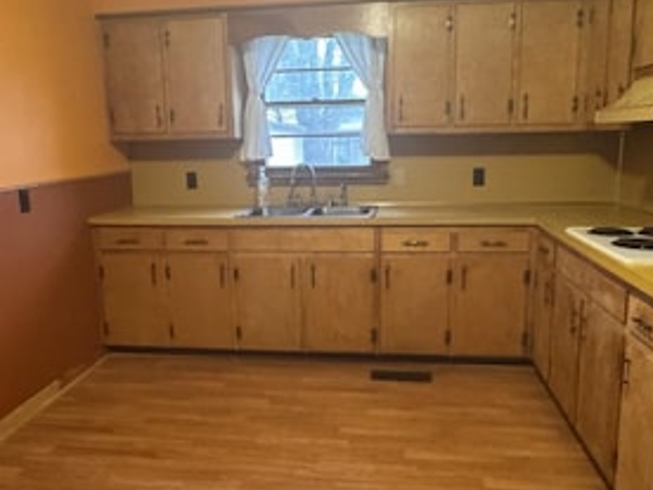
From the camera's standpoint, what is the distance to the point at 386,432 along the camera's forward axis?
2775 millimetres

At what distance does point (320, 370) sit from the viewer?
3.52 meters

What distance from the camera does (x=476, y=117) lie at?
12.0 ft

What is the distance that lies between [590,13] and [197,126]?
2.43 m

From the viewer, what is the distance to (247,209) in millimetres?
3967

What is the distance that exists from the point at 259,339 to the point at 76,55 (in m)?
2.03

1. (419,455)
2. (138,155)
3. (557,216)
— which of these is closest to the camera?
(419,455)

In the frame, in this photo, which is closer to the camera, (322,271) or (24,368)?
(24,368)

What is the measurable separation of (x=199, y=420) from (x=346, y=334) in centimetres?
107

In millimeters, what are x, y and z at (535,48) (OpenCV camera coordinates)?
(1220, -1156, 3543)

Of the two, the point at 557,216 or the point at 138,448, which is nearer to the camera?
the point at 138,448

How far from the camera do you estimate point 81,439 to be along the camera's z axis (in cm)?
271

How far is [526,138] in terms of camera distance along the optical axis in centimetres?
388

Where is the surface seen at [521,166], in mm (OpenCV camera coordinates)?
(1264, -509, 3927)

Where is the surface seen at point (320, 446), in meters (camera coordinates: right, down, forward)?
(-0.04, 0.91, 2.65)

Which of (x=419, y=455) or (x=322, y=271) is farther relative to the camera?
(x=322, y=271)

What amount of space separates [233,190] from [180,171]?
39 cm

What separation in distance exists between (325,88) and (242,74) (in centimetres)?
55

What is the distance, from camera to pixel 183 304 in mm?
3657

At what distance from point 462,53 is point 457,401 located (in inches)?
80.4

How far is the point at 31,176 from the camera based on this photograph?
3.02 meters

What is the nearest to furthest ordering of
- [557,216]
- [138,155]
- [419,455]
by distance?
[419,455]
[557,216]
[138,155]

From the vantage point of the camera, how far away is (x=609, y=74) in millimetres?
3228
